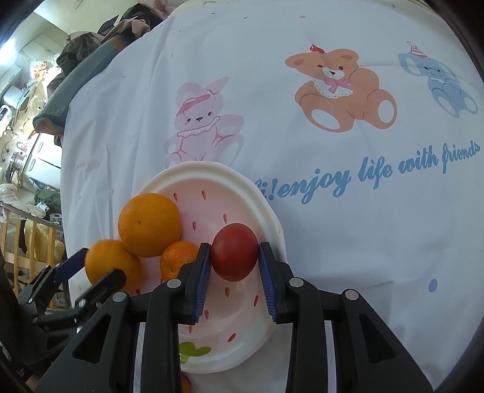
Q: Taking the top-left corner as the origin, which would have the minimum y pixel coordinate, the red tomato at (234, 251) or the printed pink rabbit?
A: the printed pink rabbit
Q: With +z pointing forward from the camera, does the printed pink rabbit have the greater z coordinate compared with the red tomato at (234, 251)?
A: yes
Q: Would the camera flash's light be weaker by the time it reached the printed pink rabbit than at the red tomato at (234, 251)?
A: yes
